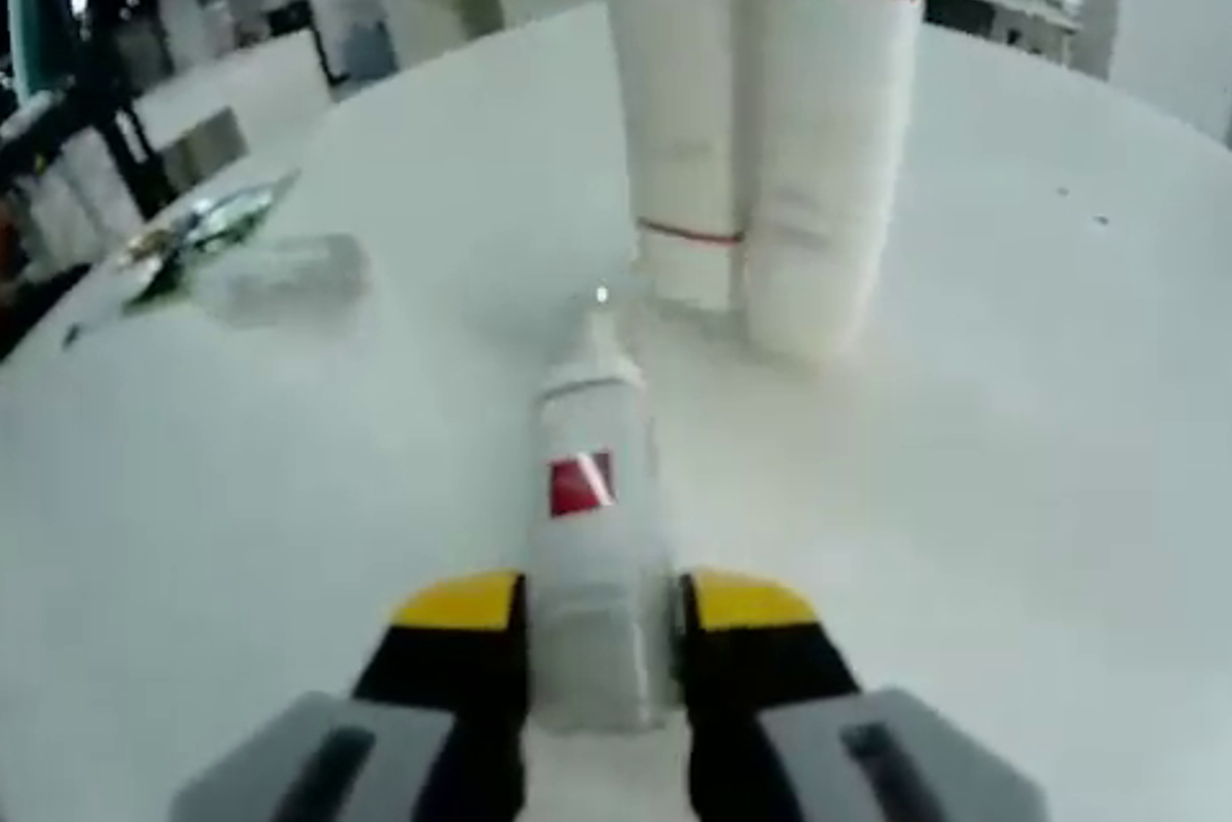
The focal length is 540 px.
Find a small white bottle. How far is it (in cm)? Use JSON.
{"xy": [599, 565], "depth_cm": 9.6}
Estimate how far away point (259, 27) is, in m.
3.649
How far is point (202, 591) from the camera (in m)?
0.123
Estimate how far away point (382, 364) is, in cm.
19.1
